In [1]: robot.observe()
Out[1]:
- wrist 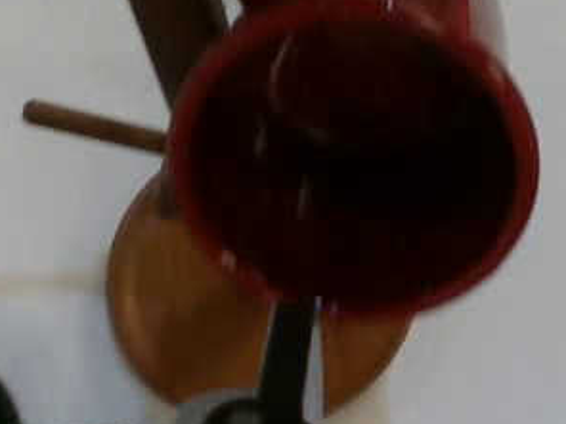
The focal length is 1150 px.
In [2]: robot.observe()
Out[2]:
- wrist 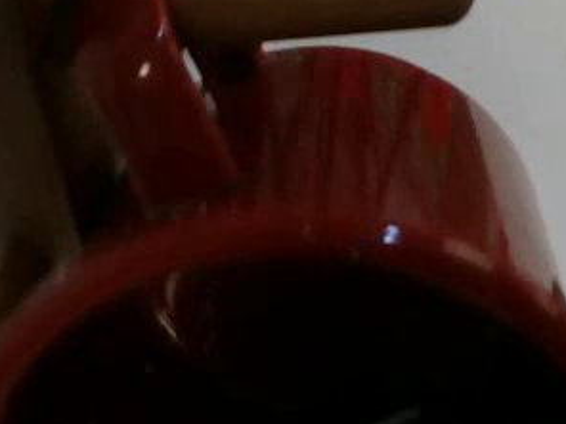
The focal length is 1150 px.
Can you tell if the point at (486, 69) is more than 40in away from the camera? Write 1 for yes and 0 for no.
0
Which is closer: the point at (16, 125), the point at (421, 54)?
the point at (16, 125)
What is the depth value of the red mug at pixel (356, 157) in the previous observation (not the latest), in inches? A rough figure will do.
15in
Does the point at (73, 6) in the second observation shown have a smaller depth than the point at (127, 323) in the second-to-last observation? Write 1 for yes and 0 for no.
1
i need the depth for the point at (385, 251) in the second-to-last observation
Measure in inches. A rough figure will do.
14in
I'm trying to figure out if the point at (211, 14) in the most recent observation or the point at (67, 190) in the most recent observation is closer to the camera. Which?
the point at (211, 14) in the most recent observation
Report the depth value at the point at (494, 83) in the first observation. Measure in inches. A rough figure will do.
11in
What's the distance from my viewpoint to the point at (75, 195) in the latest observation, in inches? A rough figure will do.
8in
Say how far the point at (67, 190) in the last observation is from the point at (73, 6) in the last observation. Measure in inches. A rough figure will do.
2in
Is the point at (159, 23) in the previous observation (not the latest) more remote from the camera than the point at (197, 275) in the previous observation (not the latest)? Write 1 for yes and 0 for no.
0
